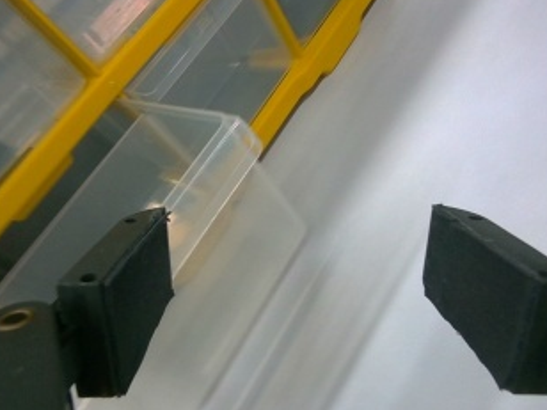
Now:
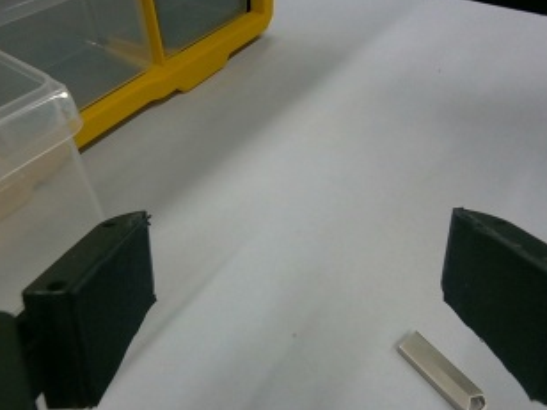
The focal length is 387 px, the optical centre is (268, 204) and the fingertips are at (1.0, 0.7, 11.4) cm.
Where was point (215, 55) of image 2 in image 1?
[348, 23]
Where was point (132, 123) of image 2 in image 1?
[293, 120]
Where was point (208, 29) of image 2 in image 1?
[333, 0]
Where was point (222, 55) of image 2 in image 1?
[355, 19]
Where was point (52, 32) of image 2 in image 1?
[205, 71]
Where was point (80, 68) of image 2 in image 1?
[234, 90]
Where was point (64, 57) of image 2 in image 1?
[219, 87]
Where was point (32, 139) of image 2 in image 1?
[229, 172]
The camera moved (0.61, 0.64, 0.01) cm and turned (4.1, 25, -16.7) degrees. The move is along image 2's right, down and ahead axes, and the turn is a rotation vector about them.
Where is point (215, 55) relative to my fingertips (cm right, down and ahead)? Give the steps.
Match in image 1: (348, 23)
Lens distortion: small
Corrected for the turn = (348, 23) rotated by (-4.1, -25, 16.7) degrees = (222, 64)
Disparity in y = 64 - 55 = 9 px, too small to triangulate
Depth ≈ 31.4 cm
Right of the camera = (x - centre x) * depth / focal length = (215 - 268) * 31.4 / 387 = -4.3 cm
Down from the camera = (y - centre y) * depth / focal length = (55 - 204) * 31.4 / 387 = -12.1 cm
Offset = (right, down, depth) - fingertips = (-4.3, -12.1, 31.4) - (1.0, 0.7, 11.4) = (-5.3, -12.8, 20.0) cm
If I closed now, would that point be between the fingertips? no
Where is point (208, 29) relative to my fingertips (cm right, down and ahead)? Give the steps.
Match in image 1: (333, 0)
Lens distortion: small
Corrected for the turn = (333, 0) rotated by (-4.1, -25, 16.7) degrees = (215, 37)
Disparity in y = 37 - 29 = 8 px, too small to triangulate
Depth ≈ 31.5 cm
Right of the camera ≈ -4.9 cm
Down from the camera ≈ -14.4 cm
Offset = (right, down, depth) - fingertips = (-4.9, -14.4, 31.5) - (1.0, 0.7, 11.4) = (-5.9, -15.1, 20.1) cm
If I closed now, would that point be between the fingertips? no
